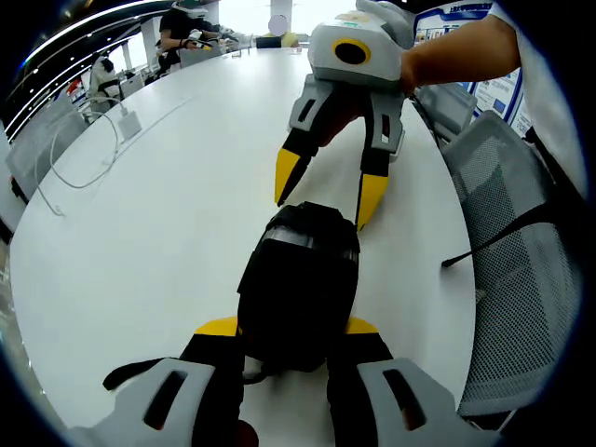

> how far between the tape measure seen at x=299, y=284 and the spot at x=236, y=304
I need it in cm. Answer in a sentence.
Going straight from the tape measure seen at x=299, y=284 to the spot at x=236, y=304 covers 10.2 cm.
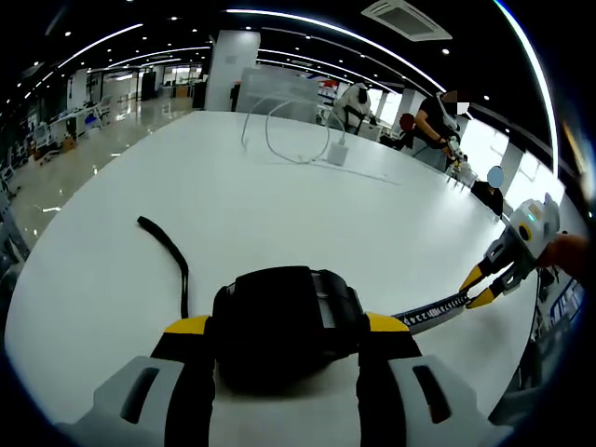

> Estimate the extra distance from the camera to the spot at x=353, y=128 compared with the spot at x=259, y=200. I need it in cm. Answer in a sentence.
From the viewpoint, the spot at x=353, y=128 is farther than the spot at x=259, y=200 by approximately 222.7 cm.
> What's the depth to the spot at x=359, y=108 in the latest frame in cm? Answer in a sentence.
The scene depth at the spot at x=359, y=108 in the latest frame is 224.3 cm.
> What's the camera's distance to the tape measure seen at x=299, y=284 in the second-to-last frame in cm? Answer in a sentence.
The camera sees the tape measure seen at x=299, y=284 in the second-to-last frame at a depth of 6.6 cm.
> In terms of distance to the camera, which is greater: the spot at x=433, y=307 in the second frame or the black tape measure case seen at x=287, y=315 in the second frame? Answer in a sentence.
Comparing the spot at x=433, y=307 in the second frame with the black tape measure case seen at x=287, y=315 in the second frame, the object at greater depth is the spot at x=433, y=307 in the second frame.
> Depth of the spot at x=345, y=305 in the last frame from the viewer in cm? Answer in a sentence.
The spot at x=345, y=305 in the last frame lies at roughly 8.5 cm from the camera.
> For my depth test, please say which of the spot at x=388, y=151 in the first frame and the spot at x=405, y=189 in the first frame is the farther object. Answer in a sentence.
Of the spot at x=388, y=151 in the first frame and the spot at x=405, y=189 in the first frame, the one with the larger depth is the spot at x=405, y=189 in the first frame.
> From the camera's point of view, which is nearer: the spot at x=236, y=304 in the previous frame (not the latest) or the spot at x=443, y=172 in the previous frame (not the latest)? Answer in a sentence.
Comparing the spot at x=236, y=304 in the previous frame (not the latest) with the spot at x=443, y=172 in the previous frame (not the latest), the nearer to the camera is the spot at x=236, y=304 in the previous frame (not the latest).
